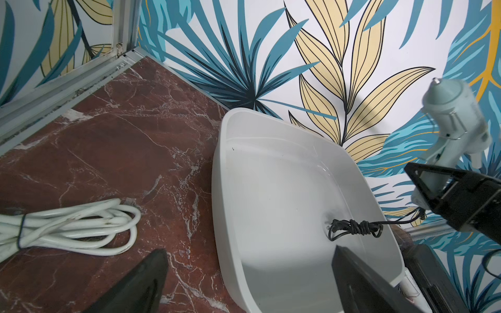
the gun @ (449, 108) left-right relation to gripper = right
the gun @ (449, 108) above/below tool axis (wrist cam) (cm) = up: 3
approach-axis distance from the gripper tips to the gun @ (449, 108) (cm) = 18
